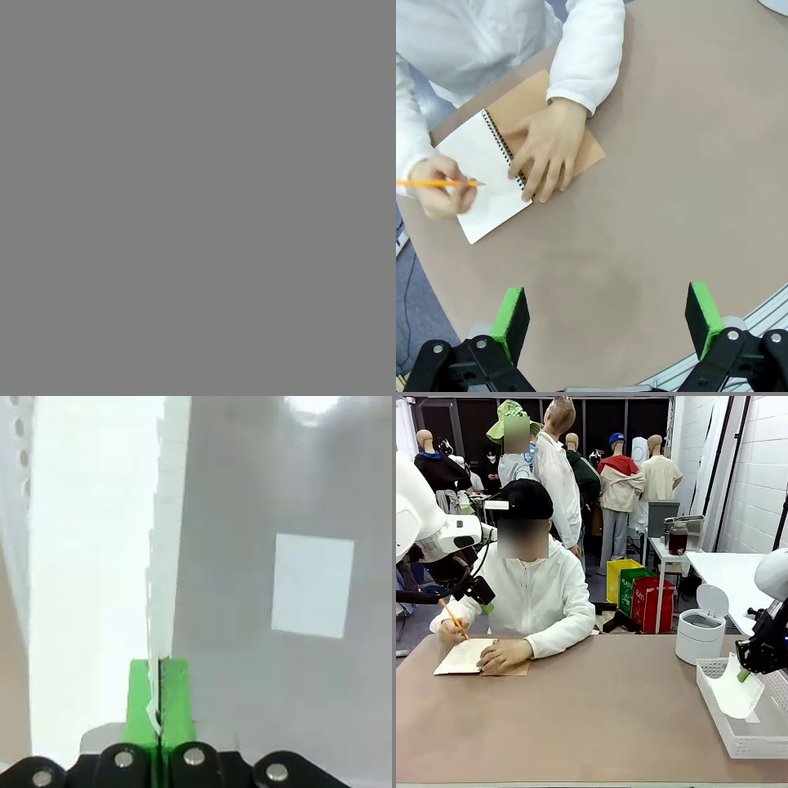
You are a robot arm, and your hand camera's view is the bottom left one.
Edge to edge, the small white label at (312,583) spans 3.6 cm.
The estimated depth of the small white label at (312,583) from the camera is 22.9 cm.
